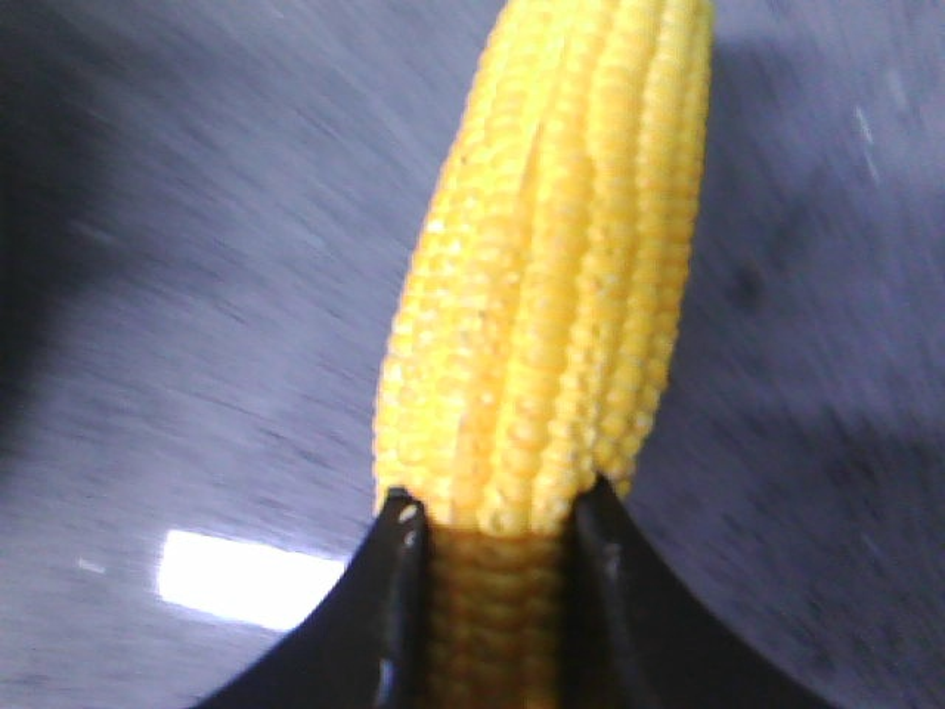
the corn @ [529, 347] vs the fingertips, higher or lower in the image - higher
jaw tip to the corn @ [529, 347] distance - 35 mm
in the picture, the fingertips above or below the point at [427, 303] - below
